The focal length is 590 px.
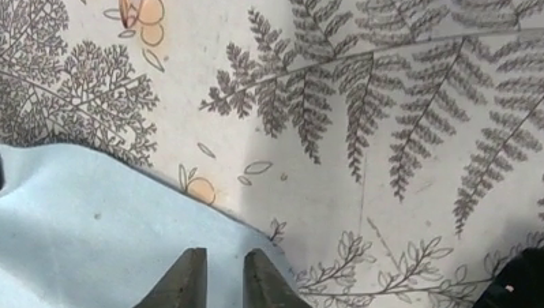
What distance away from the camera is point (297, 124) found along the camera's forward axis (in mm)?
174

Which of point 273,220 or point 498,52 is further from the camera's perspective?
point 273,220

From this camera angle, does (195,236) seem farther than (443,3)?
Yes

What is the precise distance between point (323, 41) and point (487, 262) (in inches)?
2.94

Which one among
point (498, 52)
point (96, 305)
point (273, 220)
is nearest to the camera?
point (498, 52)

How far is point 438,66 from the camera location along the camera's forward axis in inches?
6.23

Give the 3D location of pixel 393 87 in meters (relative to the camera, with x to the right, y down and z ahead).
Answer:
(0.032, -0.018, 0.163)

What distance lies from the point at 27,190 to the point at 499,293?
6.38 inches

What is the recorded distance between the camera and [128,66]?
7.52 inches

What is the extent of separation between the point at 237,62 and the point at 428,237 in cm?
7.5

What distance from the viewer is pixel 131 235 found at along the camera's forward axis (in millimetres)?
201

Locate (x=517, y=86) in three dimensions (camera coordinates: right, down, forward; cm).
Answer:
(6.1, -1.7, 15.3)

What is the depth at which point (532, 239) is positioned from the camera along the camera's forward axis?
6.17 inches

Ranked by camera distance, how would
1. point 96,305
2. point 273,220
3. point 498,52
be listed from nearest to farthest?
point 498,52 < point 273,220 < point 96,305

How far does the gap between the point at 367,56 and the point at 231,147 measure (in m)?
0.049

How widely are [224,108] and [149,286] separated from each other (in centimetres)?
7.0

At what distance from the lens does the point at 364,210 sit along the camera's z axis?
17.1 cm

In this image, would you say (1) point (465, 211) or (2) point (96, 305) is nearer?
(1) point (465, 211)

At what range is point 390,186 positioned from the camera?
168mm

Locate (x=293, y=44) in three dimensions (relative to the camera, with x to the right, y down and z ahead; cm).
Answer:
(0.6, -3.1, 17.1)

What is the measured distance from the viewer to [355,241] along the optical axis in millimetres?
174

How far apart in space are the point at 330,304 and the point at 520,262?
0.184 ft

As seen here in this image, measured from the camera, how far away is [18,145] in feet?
0.699
